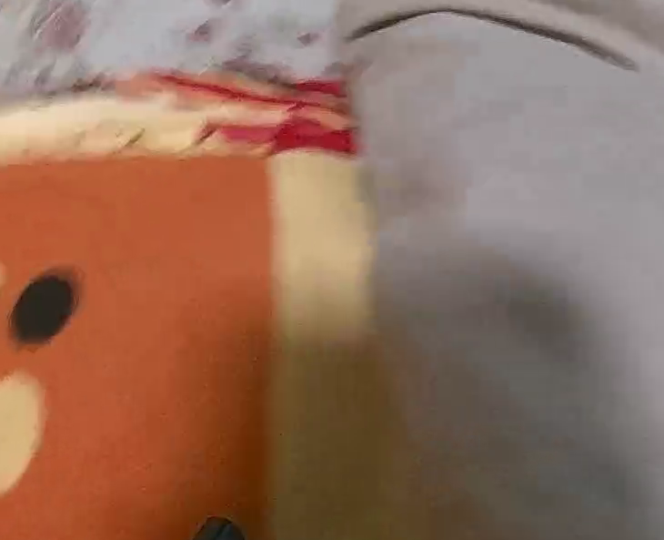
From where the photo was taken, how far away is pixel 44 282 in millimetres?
181

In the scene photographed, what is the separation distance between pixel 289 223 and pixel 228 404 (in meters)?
0.074

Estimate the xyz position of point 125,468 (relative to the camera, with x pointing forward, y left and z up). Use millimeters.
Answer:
(133, 56, -49)

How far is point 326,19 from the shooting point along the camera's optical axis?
27.5 cm

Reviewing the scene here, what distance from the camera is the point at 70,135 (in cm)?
25.6

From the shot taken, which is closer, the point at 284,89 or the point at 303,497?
the point at 303,497

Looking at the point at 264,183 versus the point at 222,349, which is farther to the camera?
the point at 264,183

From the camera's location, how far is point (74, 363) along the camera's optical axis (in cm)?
15.7

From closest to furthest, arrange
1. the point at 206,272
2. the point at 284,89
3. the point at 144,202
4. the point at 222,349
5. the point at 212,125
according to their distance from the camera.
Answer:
the point at 222,349, the point at 206,272, the point at 144,202, the point at 212,125, the point at 284,89

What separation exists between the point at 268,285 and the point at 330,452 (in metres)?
0.060

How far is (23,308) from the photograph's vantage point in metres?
0.173

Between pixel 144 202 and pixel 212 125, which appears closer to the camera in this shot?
pixel 144 202

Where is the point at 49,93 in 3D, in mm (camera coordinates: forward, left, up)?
(276, 160, 104)

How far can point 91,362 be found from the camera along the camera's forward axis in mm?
158

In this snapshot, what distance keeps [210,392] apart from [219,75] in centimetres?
18.8

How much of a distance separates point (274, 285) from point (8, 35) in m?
0.236

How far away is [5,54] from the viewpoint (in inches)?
10.38

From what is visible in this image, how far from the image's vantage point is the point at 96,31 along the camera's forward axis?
266 mm

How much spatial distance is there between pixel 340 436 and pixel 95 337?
0.084 m

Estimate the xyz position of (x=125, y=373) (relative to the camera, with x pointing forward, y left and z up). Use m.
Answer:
(0.155, 0.061, -0.028)

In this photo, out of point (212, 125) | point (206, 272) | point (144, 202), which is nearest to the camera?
point (206, 272)

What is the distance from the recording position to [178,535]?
0.120m
